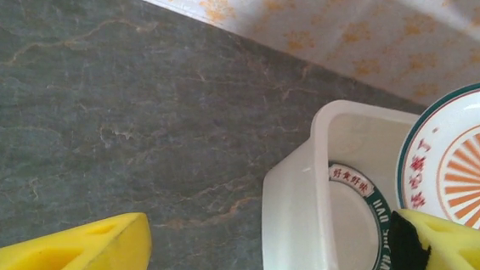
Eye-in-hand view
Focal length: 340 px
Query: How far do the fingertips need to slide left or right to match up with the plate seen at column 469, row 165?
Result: 17.2 cm right
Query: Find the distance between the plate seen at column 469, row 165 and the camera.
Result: Roughly 28.4 cm
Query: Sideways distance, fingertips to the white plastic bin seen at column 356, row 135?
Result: 9.9 cm right
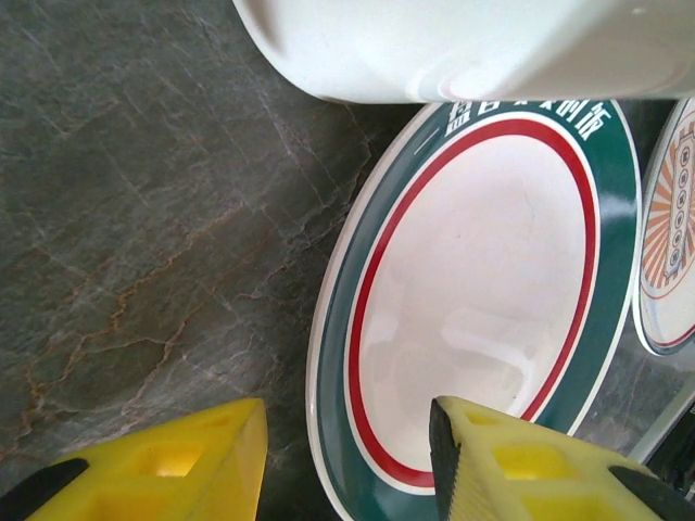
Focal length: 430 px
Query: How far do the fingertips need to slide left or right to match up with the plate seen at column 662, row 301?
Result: 20.0 cm right
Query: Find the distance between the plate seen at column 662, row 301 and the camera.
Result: Roughly 26.8 cm
